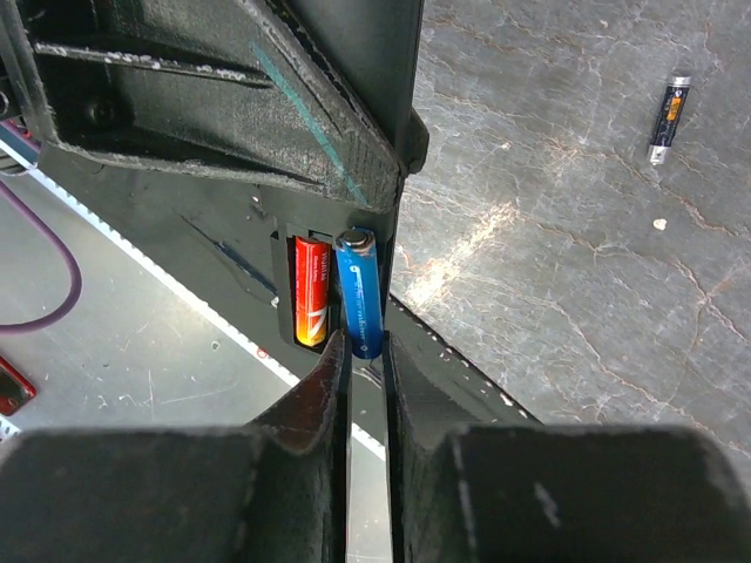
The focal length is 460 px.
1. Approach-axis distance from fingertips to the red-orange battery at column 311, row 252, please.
roughly 1.0 cm
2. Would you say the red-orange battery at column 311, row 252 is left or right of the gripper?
left
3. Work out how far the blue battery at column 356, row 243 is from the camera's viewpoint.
roughly 11.3 cm
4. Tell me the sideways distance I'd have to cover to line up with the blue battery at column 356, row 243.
0.2 cm left
